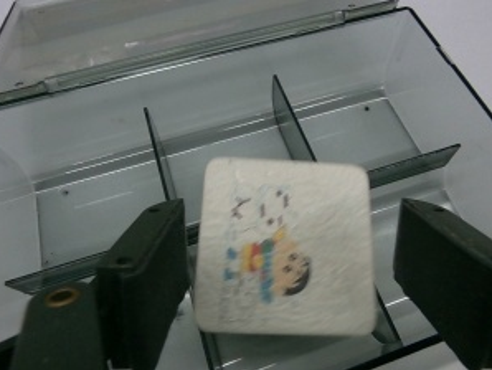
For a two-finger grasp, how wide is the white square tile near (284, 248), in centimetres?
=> Looks like 4.5 centimetres.
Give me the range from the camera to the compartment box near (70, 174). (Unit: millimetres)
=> Looks like 167 millimetres.
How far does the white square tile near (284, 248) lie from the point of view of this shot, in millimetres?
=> About 93 millimetres from the camera.
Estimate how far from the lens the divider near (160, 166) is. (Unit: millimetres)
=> The camera is 145 millimetres from the divider near (160, 166).
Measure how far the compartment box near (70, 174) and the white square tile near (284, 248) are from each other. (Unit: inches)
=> About 4.8 inches.
